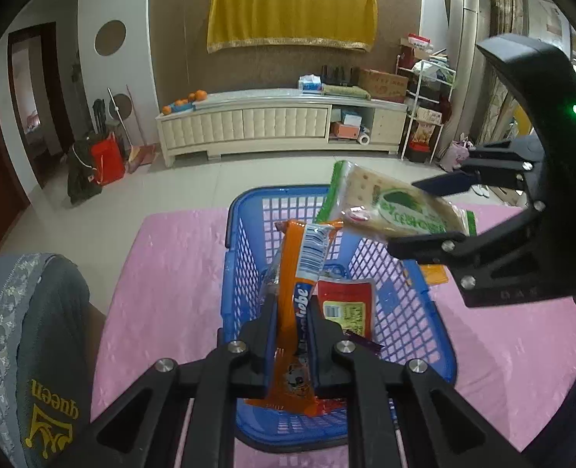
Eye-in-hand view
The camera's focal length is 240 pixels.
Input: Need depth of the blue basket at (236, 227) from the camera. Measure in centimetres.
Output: Around 22.1 centimetres.
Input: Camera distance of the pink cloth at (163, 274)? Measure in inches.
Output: Around 13.6 inches.
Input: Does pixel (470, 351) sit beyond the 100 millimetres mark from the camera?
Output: Yes.
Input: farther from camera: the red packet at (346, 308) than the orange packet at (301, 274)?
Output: Yes.
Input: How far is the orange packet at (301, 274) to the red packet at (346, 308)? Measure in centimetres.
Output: Around 16.4 centimetres.
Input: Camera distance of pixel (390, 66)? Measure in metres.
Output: Around 1.298 metres.
